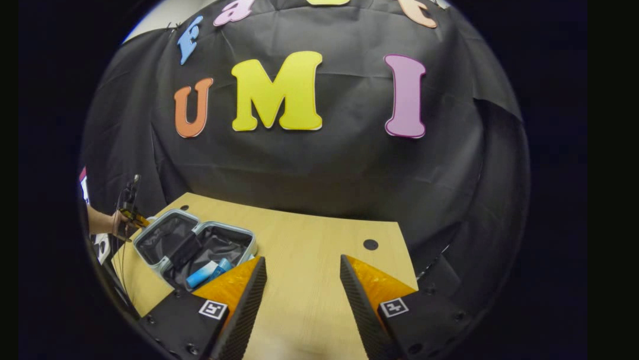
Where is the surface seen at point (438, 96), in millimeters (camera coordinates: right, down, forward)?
(445, -356, 556)

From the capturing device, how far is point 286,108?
2.156ft

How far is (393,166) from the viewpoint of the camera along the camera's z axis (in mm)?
692

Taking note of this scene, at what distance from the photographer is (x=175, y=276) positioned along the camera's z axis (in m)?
0.376

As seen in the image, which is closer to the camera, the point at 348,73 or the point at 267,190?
the point at 348,73

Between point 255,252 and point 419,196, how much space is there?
0.659 meters

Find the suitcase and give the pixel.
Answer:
(193,248)

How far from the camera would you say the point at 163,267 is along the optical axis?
1.152 feet

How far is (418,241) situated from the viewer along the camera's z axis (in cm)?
81.5

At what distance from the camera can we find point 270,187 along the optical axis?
808 millimetres

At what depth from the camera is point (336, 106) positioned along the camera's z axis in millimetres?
637

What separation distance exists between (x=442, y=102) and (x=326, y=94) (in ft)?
1.420

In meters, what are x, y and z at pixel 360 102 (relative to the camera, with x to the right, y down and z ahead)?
(0.145, -0.306, 0.620)

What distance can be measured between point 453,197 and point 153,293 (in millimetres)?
1191

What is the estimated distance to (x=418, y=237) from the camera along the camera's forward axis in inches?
31.68

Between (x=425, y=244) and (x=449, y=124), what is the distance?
2.064ft

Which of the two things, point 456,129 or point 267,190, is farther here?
point 267,190
